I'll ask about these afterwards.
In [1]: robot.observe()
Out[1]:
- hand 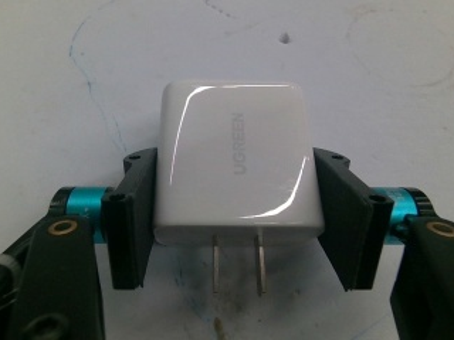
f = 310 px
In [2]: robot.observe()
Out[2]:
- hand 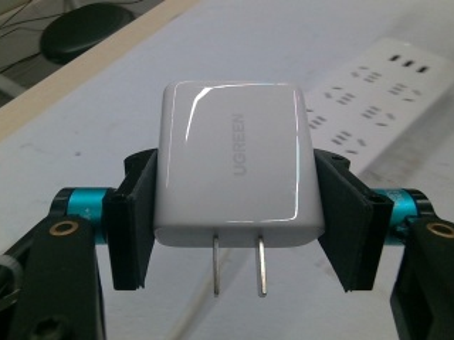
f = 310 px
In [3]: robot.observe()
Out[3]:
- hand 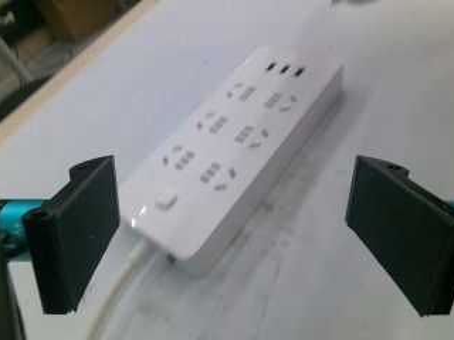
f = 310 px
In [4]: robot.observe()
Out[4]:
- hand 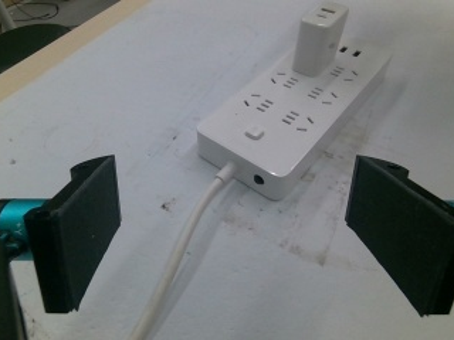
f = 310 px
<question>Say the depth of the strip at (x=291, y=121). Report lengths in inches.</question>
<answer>10</answer>
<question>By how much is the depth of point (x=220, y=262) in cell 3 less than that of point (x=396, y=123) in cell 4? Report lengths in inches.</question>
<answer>4</answer>
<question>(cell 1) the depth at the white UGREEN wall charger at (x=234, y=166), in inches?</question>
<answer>3</answer>
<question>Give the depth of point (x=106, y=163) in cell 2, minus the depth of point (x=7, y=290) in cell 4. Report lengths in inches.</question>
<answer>10</answer>
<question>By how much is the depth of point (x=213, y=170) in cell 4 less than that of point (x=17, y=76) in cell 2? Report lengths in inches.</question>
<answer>55</answer>
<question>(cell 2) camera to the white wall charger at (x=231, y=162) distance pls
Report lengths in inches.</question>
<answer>4</answer>
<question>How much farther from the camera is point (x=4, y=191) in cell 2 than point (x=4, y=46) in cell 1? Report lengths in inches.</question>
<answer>6</answer>
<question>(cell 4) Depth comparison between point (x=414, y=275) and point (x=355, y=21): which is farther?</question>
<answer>point (x=355, y=21)</answer>
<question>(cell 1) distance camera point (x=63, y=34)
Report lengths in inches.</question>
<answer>6</answer>
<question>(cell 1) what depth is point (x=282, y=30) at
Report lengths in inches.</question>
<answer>6</answer>
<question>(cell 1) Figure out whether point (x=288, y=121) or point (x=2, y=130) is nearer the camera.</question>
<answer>point (x=288, y=121)</answer>
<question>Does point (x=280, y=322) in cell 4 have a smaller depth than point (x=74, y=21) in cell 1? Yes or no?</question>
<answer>No</answer>
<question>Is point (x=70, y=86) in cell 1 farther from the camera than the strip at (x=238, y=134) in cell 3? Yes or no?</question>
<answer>No</answer>
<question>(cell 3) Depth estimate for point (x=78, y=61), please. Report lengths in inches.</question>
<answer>19</answer>
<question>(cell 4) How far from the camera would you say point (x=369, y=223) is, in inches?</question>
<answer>4</answer>
